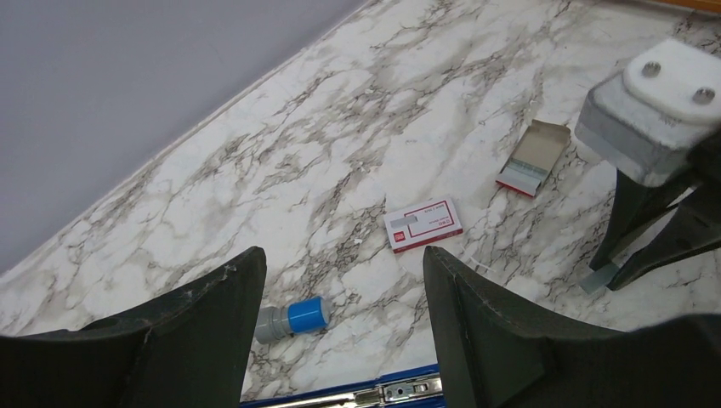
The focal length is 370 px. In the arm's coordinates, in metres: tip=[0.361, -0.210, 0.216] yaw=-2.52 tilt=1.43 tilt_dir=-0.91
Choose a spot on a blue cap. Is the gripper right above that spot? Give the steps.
Blue cap: pixel (309, 312)
Going straight down, the gripper lands at: (419, 347)
Gap right in the image ≈ -0.090 m
Gap up in the image ≈ 0.030 m
Image right, in the arm's axes = (cos(yaw), sin(yaw)) = (cos(-2.52), sin(-2.52)) = (-0.813, -0.582)
Image up, in the arm's axes = (-sin(yaw), cos(yaw)) = (0.582, -0.813)
Move = gap right × image right + gap up × image up = -0.090 × (-0.813, -0.582) + 0.030 × (0.582, -0.813) = (0.091, 0.028) m
Goal = tip + move = (0.361, -0.210) + (0.091, 0.028) = (0.452, -0.182) m
Length of the move = √(0.091² + 0.028²) = 0.095 m
Lined up (within 0.02 m)? 0.095 ≥ 0.02, so no
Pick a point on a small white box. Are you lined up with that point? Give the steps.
Small white box: pixel (424, 223)
Going straight down, the gripper lands at: (419, 347)
Gap right in the image ≈ 0.017 m
Gap up in the image ≈ 0.110 m
Image right, in the arm's axes = (cos(yaw), sin(yaw)) = (cos(-2.52), sin(-2.52)) = (-0.813, -0.582)
Image up, in the arm's axes = (-sin(yaw), cos(yaw)) = (0.582, -0.813)
Move = gap right × image right + gap up × image up = 0.017 × (-0.813, -0.582) + 0.110 × (0.582, -0.813) = (0.050, -0.099) m
Goal = tip + move = (0.361, -0.210) + (0.050, -0.099) = (0.411, -0.309) m
Length of the move = √(0.050² + (-0.099)²) = 0.111 m
Lined up (within 0.02 m)? 0.111 ≥ 0.02, so no
